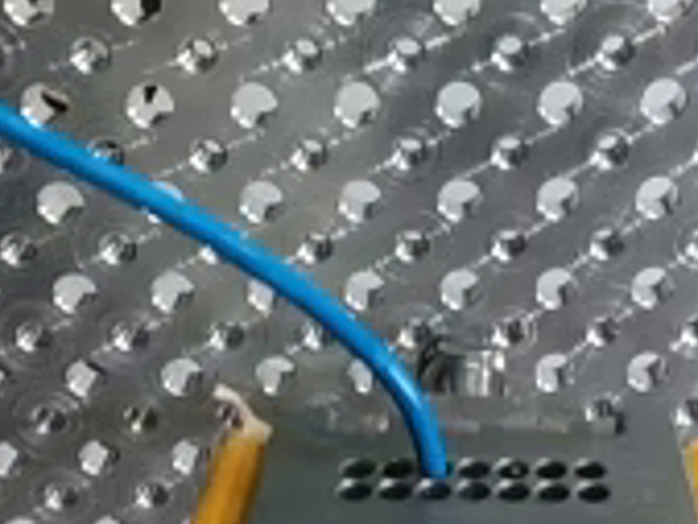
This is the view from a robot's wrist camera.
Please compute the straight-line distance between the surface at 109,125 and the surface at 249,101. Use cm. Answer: around 2.8 centimetres
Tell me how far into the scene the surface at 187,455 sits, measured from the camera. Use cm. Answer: around 28.1 centimetres
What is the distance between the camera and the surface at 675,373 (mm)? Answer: around 262 millimetres
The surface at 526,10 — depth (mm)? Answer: around 234 millimetres
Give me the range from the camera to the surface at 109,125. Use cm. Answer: around 25.0 centimetres
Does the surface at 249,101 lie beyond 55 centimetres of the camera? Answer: nope
